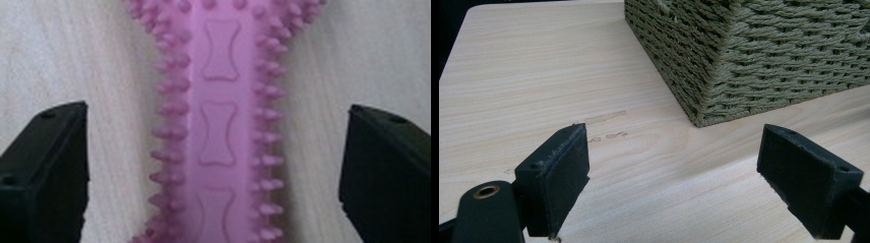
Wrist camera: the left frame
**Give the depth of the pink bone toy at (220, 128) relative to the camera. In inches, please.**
around 4.5in

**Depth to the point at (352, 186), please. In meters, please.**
around 0.097m

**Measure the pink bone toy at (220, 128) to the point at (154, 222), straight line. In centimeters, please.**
around 2.9cm

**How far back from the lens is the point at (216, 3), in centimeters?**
around 11.6cm

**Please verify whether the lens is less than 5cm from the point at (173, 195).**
no

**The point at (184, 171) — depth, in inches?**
around 4.5in

